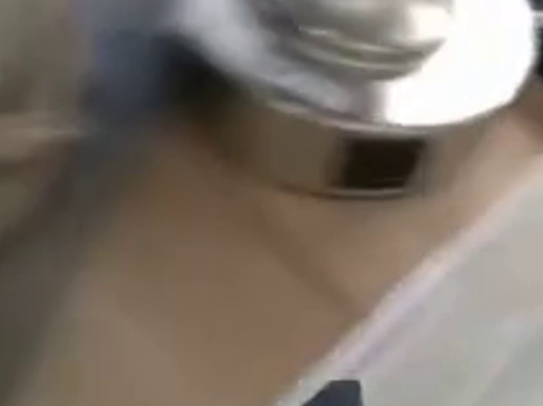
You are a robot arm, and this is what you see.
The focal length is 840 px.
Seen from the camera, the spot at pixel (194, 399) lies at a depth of 22.3 centimetres.
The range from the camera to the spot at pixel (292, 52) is 25.5 centimetres.
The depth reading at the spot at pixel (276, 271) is 25.1 centimetres.
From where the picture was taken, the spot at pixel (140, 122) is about 25.3 centimetres away.
